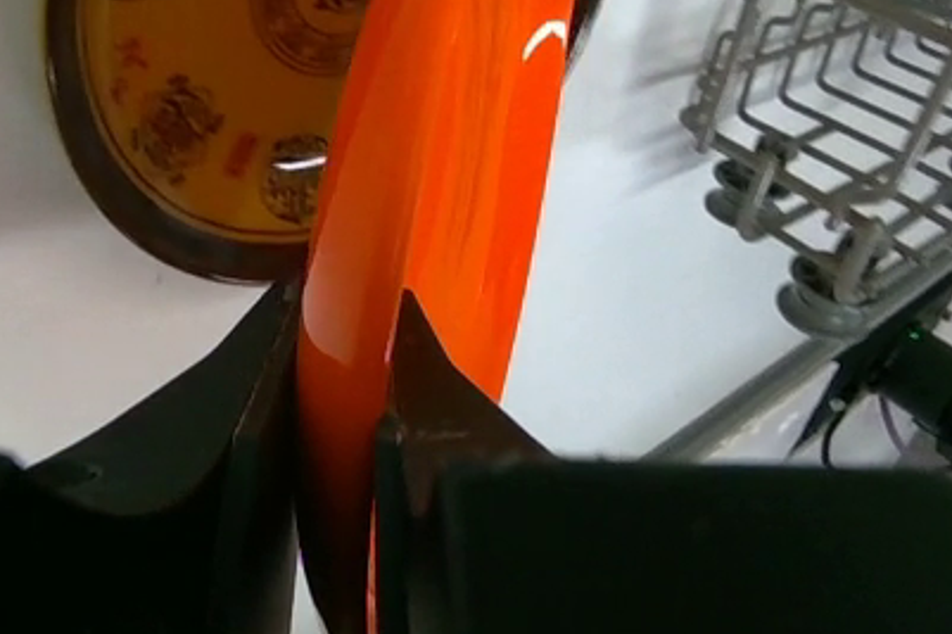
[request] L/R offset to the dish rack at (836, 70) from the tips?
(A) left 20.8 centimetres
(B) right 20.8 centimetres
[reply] B
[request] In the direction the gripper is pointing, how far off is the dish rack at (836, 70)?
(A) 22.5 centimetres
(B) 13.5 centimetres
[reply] A
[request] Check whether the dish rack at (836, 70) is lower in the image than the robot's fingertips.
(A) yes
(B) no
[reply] B
